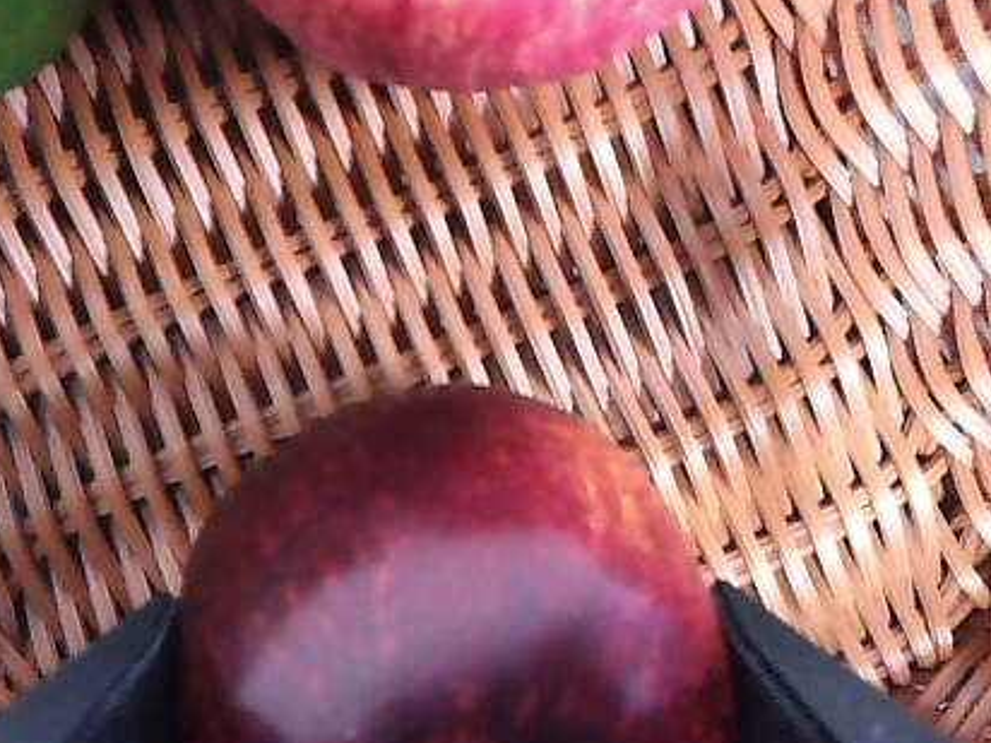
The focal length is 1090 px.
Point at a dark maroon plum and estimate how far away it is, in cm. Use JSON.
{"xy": [458, 703], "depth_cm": 9.2}
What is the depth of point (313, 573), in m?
0.10
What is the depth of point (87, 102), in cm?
15.4
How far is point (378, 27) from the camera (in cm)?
10.0
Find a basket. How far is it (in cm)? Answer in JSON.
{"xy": [852, 246], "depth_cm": 15.7}
